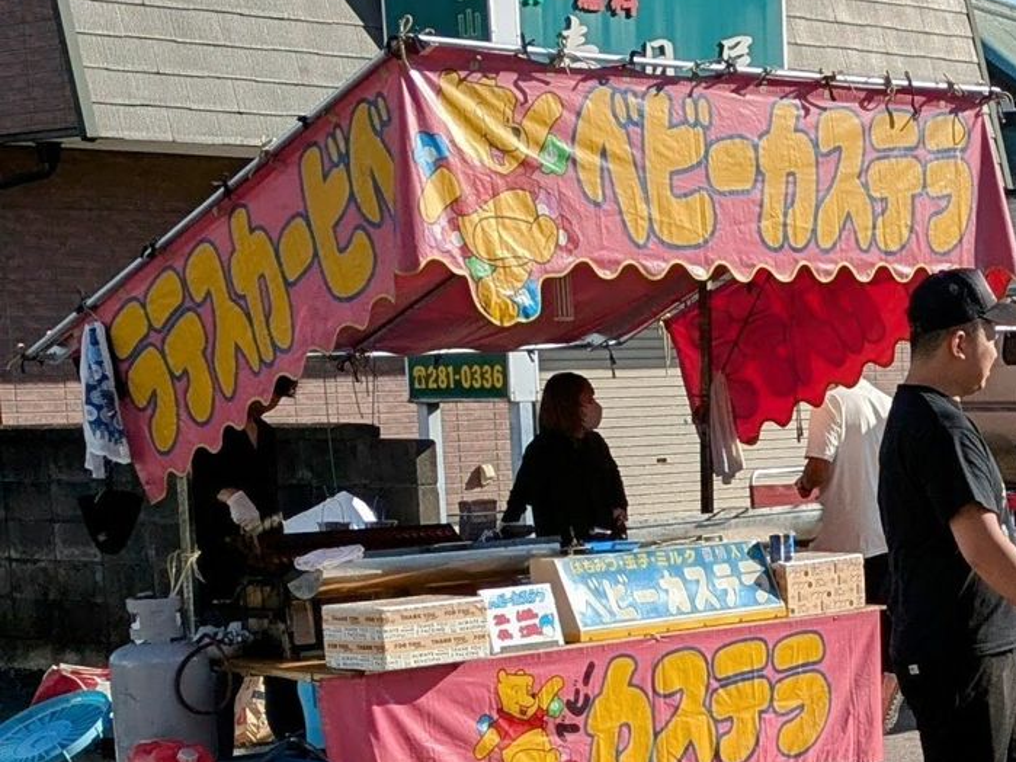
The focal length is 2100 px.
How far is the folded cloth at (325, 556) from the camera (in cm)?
837.5
